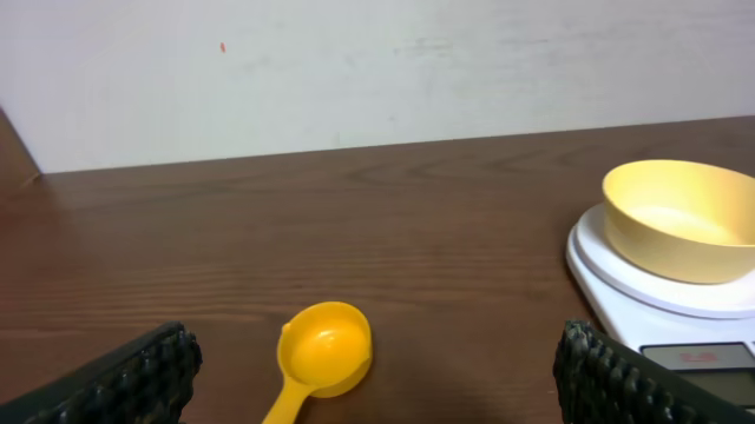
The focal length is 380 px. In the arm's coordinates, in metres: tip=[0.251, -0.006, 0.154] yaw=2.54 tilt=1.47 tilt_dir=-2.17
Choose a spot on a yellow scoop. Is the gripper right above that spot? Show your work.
Yellow scoop: at (326, 337)
Where the gripper would land: below the picture
Gap right in the picture ≈ -0.051 m
Gap up in the picture ≈ 0.135 m
Picture right, in the arm's axes = (cos(yaw), sin(yaw)) = (cos(2.54), sin(2.54)) = (-0.824, 0.566)
Picture up, in the arm's axes = (-sin(yaw), cos(yaw)) = (-0.566, -0.824)
Move = gap right × picture right + gap up × picture up = -0.051 × (-0.824, 0.566) + 0.135 × (-0.566, -0.824) = (-0.034, -0.140) m
Target = tip + move = (0.251, -0.006) + (-0.034, -0.140) = (0.217, -0.146) m
Length of the move = √((-0.034)² + (-0.140)²) = 0.144 m
Lined up (within 0.02 m)? 0.144 ≥ 0.02, so no
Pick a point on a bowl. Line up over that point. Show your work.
Bowl: at (680, 204)
Where the gripper would land: below the picture
Gap right in the picture ≈ 0.248 m
Gap up in the picture ≈ 0.214 m
Picture right, in the arm's axes = (cos(yaw), sin(yaw)) = (cos(2.54), sin(2.54)) = (-0.824, 0.566)
Picture up, in the arm's axes = (-sin(yaw), cos(yaw)) = (-0.566, -0.824)
Move = gap right × picture right + gap up × picture up = 0.248 × (-0.824, 0.566) + 0.214 × (-0.566, -0.824) = (-0.325, -0.036) m
Target = tip + move = (0.251, -0.006) + (-0.325, -0.036) = (-0.074, -0.042) m
Length of the move = √((-0.325)² + (-0.036)²) = 0.327 m
Lined up to begin with (within 0.02 m)? 0.327 ≥ 0.02, so no
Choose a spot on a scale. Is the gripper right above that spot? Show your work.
Scale: at (682, 322)
Where the gripper would land: below the picture
Gap right in the picture ≈ 0.197 m
Gap up in the picture ≈ 0.117 m
Picture right, in the arm's axes = (cos(yaw), sin(yaw)) = (cos(2.54), sin(2.54)) = (-0.824, 0.566)
Picture up, in the arm's axes = (-sin(yaw), cos(yaw)) = (-0.566, -0.824)
Move = gap right × picture right + gap up × picture up = 0.197 × (-0.824, 0.566) + 0.117 × (-0.566, -0.824) = (-0.229, 0.015) m
Target = tip + move = (0.251, -0.006) + (-0.229, 0.015) = (0.022, 0.009) m
Length of the move = √((-0.229)² + 0.015²) = 0.229 m
Lined up (within 0.02 m)? 0.229 ≥ 0.02, so no
